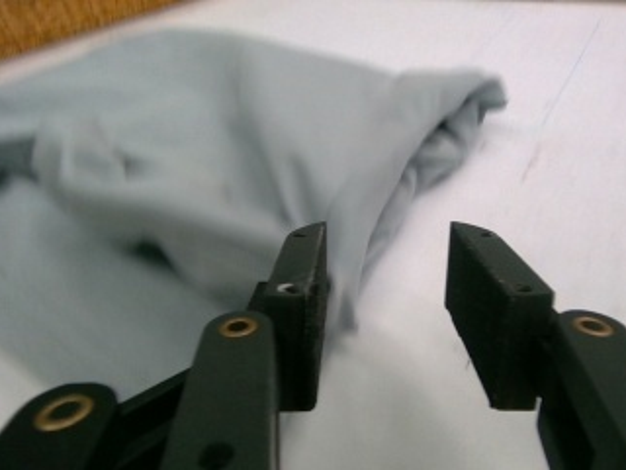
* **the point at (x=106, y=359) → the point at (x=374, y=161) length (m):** 0.12
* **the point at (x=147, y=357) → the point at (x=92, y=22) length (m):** 0.51
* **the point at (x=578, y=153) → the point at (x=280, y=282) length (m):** 0.19
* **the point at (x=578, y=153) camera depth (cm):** 20
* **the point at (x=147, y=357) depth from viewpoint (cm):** 15
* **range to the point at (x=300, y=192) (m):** 0.17
